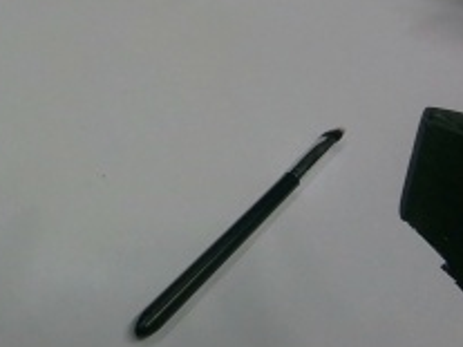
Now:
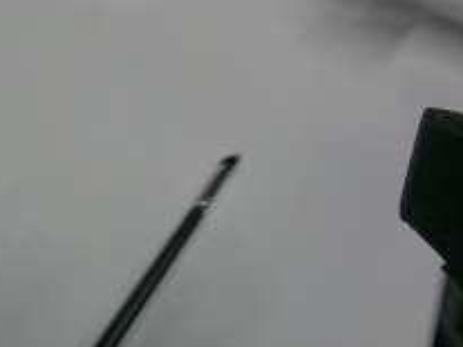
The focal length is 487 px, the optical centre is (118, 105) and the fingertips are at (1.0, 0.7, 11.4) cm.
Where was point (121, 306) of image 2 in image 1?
[191, 262]
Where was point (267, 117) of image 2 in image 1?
[374, 100]
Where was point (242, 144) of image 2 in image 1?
[345, 122]
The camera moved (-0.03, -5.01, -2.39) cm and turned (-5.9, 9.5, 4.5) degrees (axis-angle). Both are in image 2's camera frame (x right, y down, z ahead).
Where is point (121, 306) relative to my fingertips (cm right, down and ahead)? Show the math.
In image 1: (191, 262)
Lens distortion: small
With the camera's turn undone = (191, 262) rotated by (5.9, -9.5, -4.5) degrees = (119, 204)
Disparity in y = 204 - 306 = -102 px
Pixels from centre = 204 - 105 = 99 px
Depth = (focal length · move down - pixels from centre · move ahead) / disparity = (487 · (-5.01) - 99 · (-2.39)) / (-102) = (-2439.87 - (-236.61)) / (-102) = -2203.26 / (-102) = 21.6 cm
Right of the camera = (x - centre x) · depth / focal length = (121 - 118) · 21.6 / 487 = 0.1 cm
Down from the camera = (y - centre y) · depth / focal length = (306 - 105) · 21.6 / 487 = 8.9 cm
Offset = (right, down, depth) - fingertips = (0.1, 8.9, 21.6) - (1.0, 0.7, 11.4) = (-0.9, 8.2, 10.2) cm
Between the fingers? no
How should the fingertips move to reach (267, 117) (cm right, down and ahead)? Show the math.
In image 1: (374, 100)
Lens distortion: small
With the camera's turn undone = (374, 100) rotated by (5.9, -9.5, -4.5) degrees = (277, 36)
Disparity in y = 36 - 117 = -81 px
Pixels from centre = 36 - 105 = -69 px
Depth = (focal length · move down - pixels from centre · move ahead) / disparity = (487 · (-5.01) - (-69) · (-2.39)) / (-81) = (-2439.87 - 164.91) / (-81) = -2604.78 / (-81) = 32.2 cm
Right of the camera = (x - centre x) · depth / focal length = (267 - 118) · 32.2 / 487 = 9.9 cm
Down from the camera = (y - centre y) · depth / focal length = (117 - 105) · 32.2 / 487 = 0.8 cm
Offset = (right, down, depth) - fingertips = (9.9, 0.8, 32.2) - (1.0, 0.7, 11.4) = (8.9, 0.1, 20.8) cm
Between the fingers? no
